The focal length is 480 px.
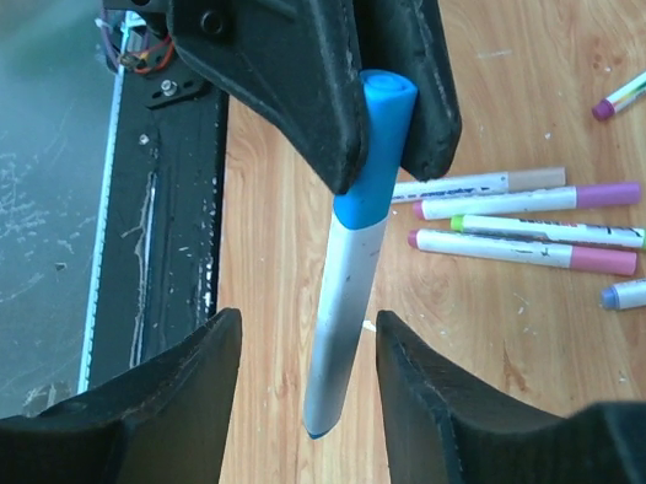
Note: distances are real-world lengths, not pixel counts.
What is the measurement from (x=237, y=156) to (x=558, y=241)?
0.245 meters

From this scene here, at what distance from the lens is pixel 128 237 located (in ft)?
1.349

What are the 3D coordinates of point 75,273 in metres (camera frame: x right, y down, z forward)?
(-0.223, 0.028, 0.429)

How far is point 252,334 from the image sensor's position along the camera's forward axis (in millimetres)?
336

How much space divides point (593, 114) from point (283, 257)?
21.5 centimetres

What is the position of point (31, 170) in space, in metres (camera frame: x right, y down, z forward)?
(-0.305, -0.075, 0.502)

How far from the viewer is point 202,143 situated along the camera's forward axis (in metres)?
0.409

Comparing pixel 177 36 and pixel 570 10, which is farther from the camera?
pixel 570 10

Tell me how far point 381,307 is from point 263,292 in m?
0.089

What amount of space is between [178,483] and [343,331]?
0.055m

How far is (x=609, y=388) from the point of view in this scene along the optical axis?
0.780ft

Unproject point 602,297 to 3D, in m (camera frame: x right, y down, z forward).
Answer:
(0.146, 0.029, 0.245)

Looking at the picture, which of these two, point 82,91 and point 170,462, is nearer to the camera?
point 170,462

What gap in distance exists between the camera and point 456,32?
33.4cm

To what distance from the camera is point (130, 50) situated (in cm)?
48.5

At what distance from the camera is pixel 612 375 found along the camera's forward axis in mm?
239

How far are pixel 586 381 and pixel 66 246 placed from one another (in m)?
0.431

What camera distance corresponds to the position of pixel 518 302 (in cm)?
26.8

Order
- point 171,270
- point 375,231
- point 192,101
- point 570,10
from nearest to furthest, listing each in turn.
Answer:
1. point 375,231
2. point 570,10
3. point 171,270
4. point 192,101

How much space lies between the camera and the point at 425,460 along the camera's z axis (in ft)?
0.244

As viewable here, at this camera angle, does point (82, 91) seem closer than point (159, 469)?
No

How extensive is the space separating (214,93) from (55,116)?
21.0 centimetres

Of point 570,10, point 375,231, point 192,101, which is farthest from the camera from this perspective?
point 192,101
